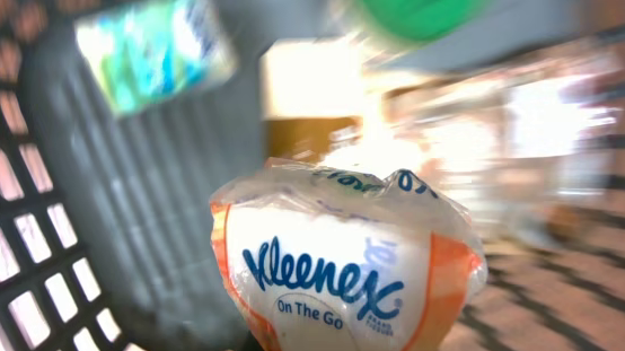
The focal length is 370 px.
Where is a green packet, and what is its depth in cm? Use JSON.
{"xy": [155, 47], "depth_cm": 20.1}
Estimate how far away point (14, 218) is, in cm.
18.3
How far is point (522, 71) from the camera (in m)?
0.241
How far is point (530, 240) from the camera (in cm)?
26.5
